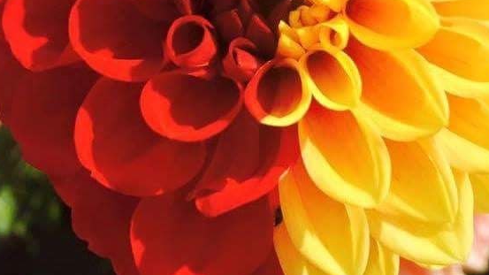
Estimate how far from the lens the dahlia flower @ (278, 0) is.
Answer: 239 mm
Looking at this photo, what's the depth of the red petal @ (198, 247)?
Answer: 234 mm
